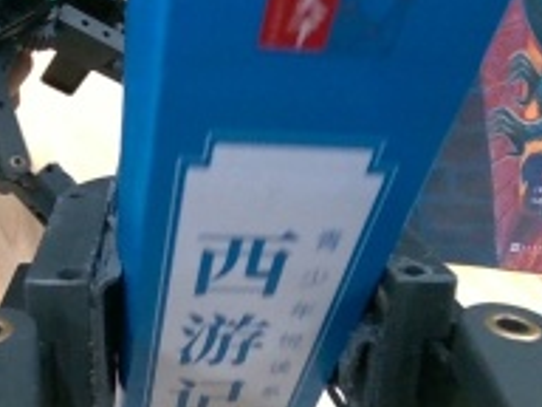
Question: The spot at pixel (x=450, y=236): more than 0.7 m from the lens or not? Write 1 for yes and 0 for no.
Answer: 0

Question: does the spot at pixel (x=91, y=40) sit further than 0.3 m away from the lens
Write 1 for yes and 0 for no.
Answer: 0

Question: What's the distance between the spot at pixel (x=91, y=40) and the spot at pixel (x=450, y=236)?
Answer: Close to 0.225 m.

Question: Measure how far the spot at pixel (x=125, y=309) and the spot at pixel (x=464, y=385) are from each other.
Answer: ~0.041 m

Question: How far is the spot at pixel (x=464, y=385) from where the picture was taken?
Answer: The camera is 0.073 m from the spot at pixel (x=464, y=385).

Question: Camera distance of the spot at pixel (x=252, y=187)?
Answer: About 0.064 m.

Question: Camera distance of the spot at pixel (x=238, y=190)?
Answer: The depth is 0.064 m.

